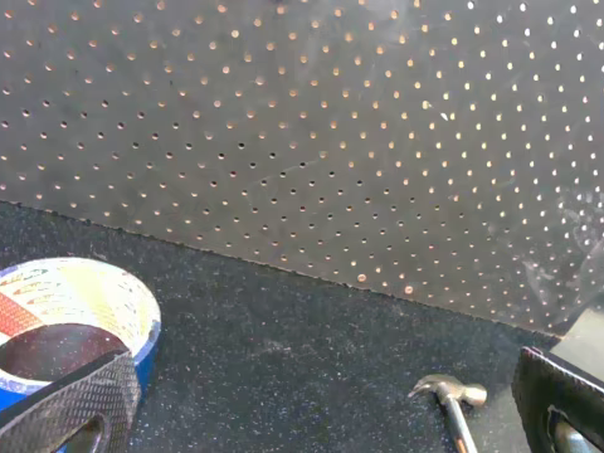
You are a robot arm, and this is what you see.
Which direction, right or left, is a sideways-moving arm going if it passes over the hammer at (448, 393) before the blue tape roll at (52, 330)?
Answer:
left
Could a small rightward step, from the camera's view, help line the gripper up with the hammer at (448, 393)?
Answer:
yes
